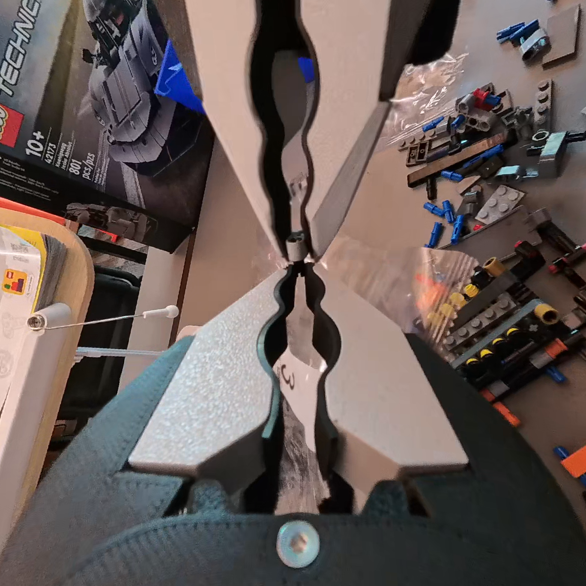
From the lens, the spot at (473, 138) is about 231mm away.
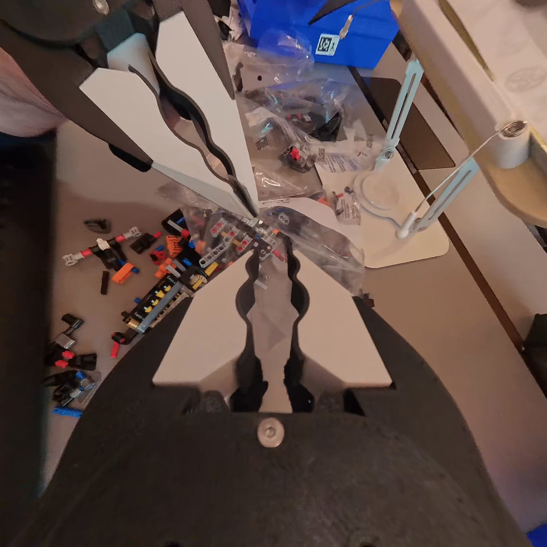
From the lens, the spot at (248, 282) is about 102mm away.
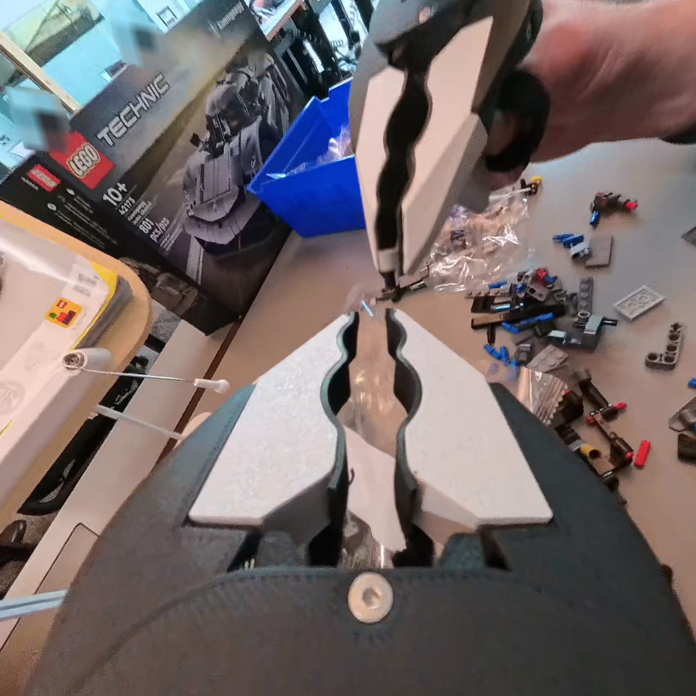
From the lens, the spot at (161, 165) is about 437mm away.
